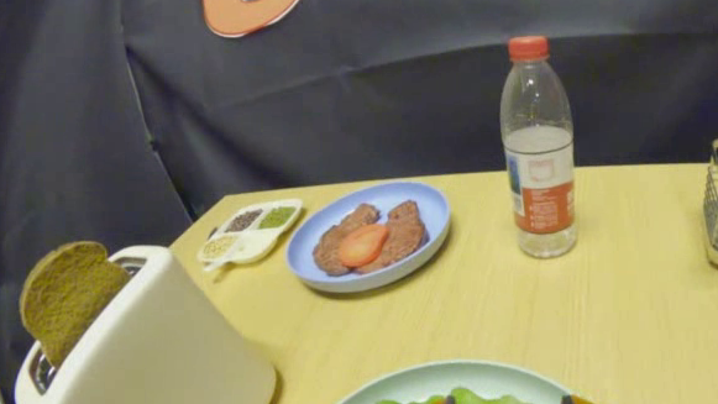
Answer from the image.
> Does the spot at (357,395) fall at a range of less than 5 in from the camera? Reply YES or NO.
NO
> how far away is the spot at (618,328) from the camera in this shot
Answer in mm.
246 mm
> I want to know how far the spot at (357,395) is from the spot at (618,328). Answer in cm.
21.2 cm
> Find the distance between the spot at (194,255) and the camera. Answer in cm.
65.4 cm
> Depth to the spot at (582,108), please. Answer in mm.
553 mm
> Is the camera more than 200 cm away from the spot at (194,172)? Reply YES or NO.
NO
